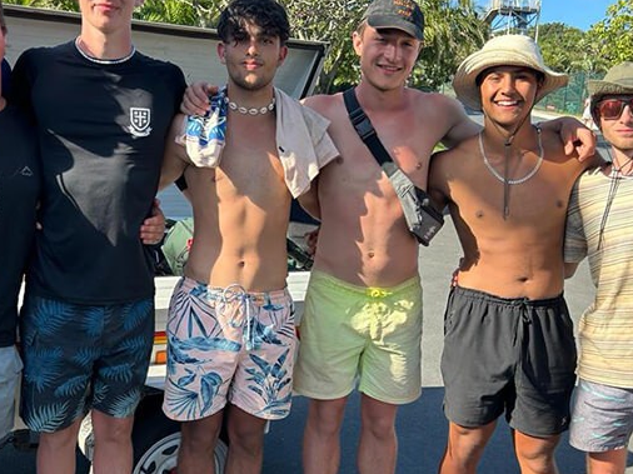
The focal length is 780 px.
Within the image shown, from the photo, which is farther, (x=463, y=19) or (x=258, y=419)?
(x=463, y=19)

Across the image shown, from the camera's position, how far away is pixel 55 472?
277cm

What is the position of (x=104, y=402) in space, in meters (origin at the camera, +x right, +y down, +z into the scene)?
(-0.77, 0.60, 2.76)

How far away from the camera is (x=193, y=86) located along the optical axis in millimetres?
2804

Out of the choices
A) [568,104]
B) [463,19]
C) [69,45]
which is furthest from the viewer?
[568,104]

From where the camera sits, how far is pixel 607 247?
9.19 ft

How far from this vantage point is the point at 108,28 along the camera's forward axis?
2.62 meters

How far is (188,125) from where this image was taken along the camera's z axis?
9.02 ft

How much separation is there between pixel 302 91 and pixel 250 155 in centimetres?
170

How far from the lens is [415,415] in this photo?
4.86 meters

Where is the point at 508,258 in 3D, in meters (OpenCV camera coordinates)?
(0.72, 0.08, 2.98)

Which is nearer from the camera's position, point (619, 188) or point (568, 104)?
point (619, 188)

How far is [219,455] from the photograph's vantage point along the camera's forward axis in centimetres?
328

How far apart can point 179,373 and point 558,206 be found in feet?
5.06

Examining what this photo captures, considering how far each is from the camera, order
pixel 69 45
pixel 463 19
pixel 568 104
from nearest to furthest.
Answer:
pixel 69 45, pixel 463 19, pixel 568 104

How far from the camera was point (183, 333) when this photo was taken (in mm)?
2857

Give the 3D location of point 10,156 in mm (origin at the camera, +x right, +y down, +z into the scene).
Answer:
(-980, -256, 2480)

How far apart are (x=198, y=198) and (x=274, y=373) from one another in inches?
28.5

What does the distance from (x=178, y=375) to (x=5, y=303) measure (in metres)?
0.67

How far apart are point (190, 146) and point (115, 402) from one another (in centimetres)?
96

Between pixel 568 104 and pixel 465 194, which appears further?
pixel 568 104

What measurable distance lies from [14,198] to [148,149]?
477 millimetres

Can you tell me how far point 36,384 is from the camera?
2.64m
